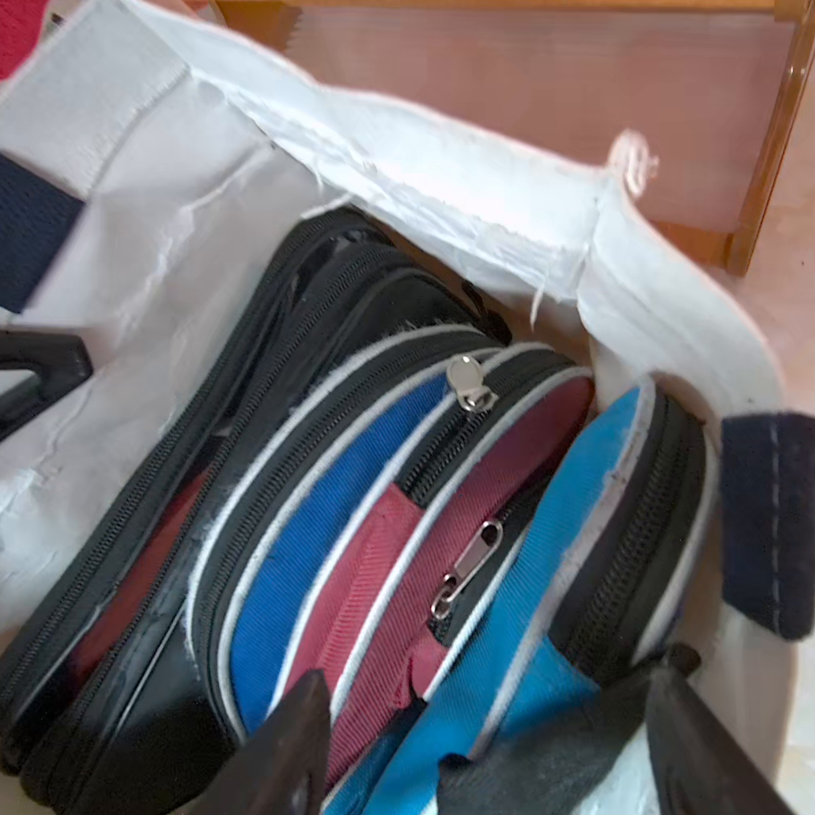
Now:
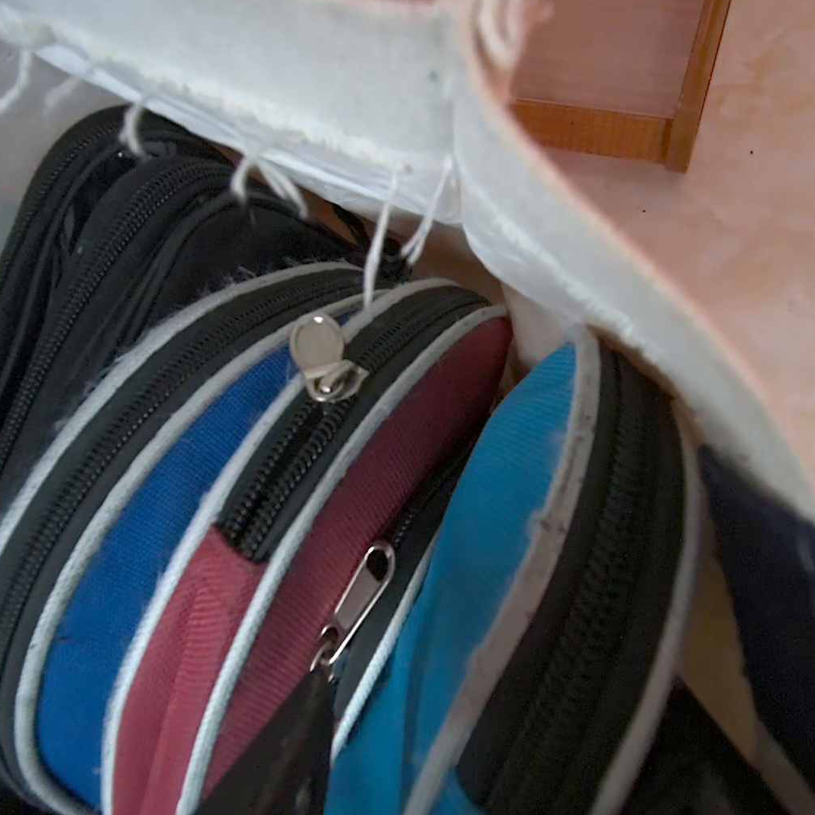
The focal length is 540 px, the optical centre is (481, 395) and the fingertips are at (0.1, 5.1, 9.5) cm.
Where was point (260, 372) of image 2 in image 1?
[424, 390]
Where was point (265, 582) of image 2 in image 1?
[423, 522]
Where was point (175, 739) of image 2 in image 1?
[344, 631]
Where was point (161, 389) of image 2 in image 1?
[357, 395]
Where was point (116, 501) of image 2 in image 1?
[323, 464]
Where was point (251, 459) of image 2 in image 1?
[420, 442]
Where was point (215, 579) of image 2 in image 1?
[391, 516]
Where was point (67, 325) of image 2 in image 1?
[291, 348]
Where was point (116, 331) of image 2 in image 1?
[321, 356]
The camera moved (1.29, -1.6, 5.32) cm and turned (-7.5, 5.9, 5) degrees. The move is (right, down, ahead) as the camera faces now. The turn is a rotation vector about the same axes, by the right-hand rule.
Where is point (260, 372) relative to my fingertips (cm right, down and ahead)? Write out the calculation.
In image 1: (424, 390)
Lens distortion: small
With the camera's turn undone = (424, 390) rotated by (7.5, -5.9, -5) degrees = (363, 326)
Shift in x = 363 - 260 = 103 px
Pixels from centre = 363 - 481 = -118 px
Depth = (focal length · move right - pixels from centre · move ahead) / shift = (540 · 1.29 - (-118) · 5.32) / 103 = (696.6 - (-627.76)) / 103 = 1324.36 / 103 = 12.9 cm
Right of the camera = (x - centre x) · depth / focal length = (260 - 481) · 12.9 / 540 = -5.3 cm
Down from the camera = (y - centre y) · depth / focal length = (372 - 395) · 12.9 / 540 = -0.5 cm
Offset = (right, down, depth) - fingertips = (-5.3, -0.5, 12.9) - (0.1, 5.1, 9.5) = (-5.4, -5.6, 3.4) cm
Would closing now pinch that exact spot? no
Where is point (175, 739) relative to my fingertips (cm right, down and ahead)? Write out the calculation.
In image 1: (344, 631)
Lens distortion: small
With the camera's turn undone = (344, 631) rotated by (7.5, -5.9, -5) degrees = (309, 569)
Shift in y = 569 - 739 = -170 px
Pixels from centre = 569 - 395 = 174 px
Depth = (focal length · move down - pixels from centre · move ahead) / shift = (540 · (-1.6) - 174 · 5.32) / (-170) = (-864 - 925.68) / (-170) = -1789.68 / (-170) = 10.5 cm
Right of the camera ≈ -6.0 cm
Down from the camera ≈ 6.3 cm
Offset = (right, down, depth) - fingertips = (-6.0, 6.3, 10.5) - (0.1, 5.1, 9.5) = (-6.1, 1.2, 1.0) cm
Would closing now pinch that exact spot? no
